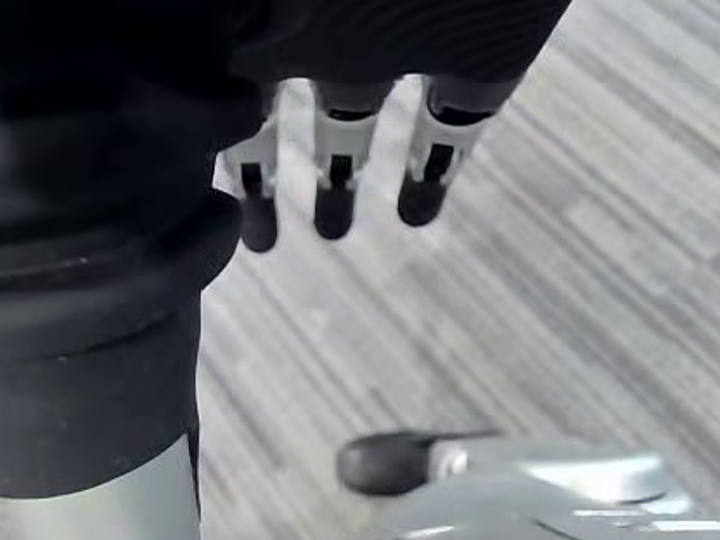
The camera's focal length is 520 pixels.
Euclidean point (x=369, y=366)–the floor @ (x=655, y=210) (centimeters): 33.1
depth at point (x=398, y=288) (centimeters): 56.9
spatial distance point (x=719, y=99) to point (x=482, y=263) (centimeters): 30.2
